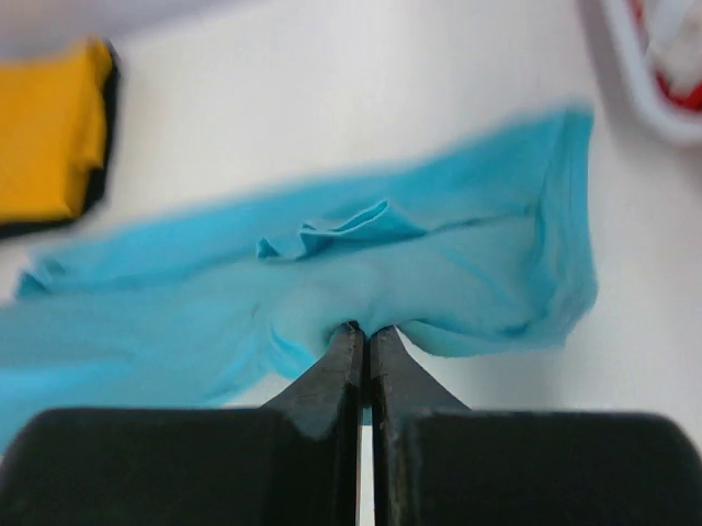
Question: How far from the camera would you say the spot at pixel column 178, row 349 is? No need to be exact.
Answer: 0.44 m or so.

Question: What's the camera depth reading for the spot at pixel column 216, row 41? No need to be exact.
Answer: 0.60 m, roughly.

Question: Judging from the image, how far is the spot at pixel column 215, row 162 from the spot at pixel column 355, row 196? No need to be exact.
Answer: That's roughly 0.19 m.

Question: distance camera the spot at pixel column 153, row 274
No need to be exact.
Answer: The camera is 0.49 m from the spot at pixel column 153, row 274.

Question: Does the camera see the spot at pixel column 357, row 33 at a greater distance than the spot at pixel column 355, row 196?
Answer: Yes

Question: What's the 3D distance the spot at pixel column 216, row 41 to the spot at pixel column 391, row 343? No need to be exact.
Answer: Roughly 0.60 m in a straight line.

